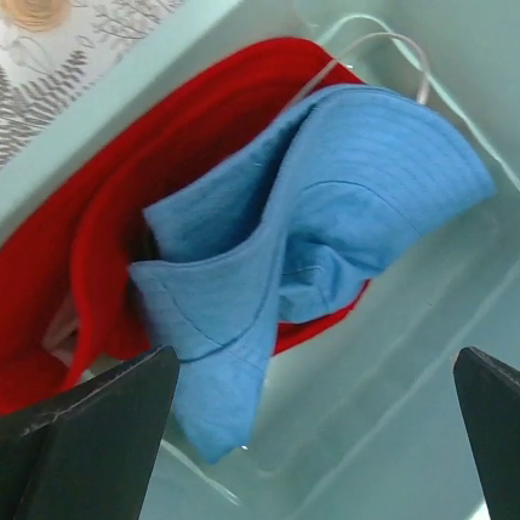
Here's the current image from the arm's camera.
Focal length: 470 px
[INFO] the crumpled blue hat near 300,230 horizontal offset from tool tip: 9 mm left.
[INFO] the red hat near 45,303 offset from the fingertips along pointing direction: 32 mm.
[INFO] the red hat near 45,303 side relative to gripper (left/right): Left.
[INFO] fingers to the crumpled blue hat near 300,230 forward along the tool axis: 93 mm.
